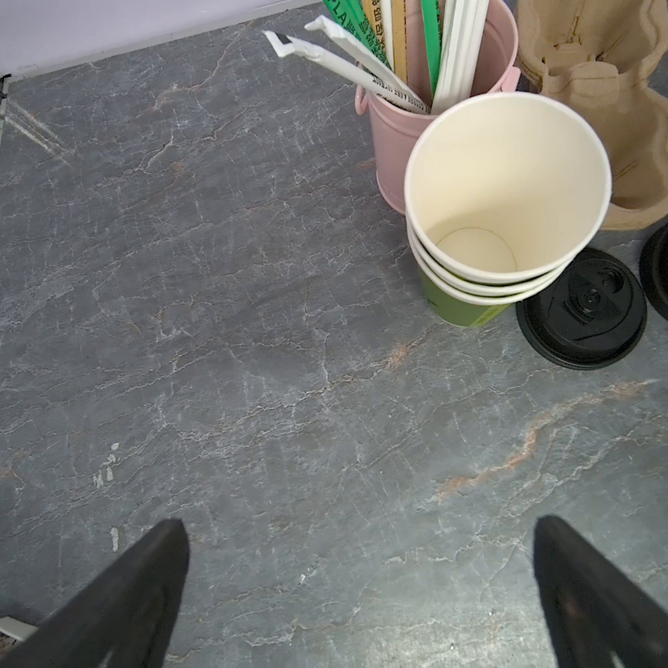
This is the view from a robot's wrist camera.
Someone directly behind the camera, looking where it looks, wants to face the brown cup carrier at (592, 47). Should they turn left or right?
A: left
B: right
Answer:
B
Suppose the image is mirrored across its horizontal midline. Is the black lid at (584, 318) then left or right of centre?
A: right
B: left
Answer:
A
